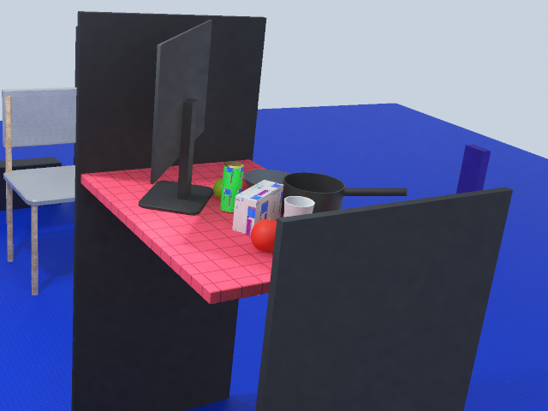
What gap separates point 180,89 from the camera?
1.97m

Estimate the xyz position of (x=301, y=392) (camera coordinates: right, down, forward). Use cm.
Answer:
(5.5, 37.1, 153.0)

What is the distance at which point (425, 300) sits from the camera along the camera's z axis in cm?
163.9

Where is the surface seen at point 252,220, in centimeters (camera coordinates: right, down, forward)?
(-5.5, 3.8, 193.6)

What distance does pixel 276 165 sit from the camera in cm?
570.4

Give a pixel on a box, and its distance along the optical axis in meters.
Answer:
(257, 205), 1.927 meters

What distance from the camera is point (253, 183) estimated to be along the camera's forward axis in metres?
2.21

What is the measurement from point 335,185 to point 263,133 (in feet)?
14.50

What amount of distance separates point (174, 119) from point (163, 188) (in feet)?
0.94

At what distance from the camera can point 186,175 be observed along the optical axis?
2.09 metres

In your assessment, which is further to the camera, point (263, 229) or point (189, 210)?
point (189, 210)

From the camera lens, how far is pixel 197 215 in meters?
2.04

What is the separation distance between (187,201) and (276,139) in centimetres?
433.5

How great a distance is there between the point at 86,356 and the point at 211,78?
976 millimetres

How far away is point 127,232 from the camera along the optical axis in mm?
2405

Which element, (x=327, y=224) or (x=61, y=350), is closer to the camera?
(x=327, y=224)

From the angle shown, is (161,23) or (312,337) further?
(161,23)

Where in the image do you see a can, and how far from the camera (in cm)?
[231, 185], 204.7 cm

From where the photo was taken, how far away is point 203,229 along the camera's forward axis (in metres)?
1.96
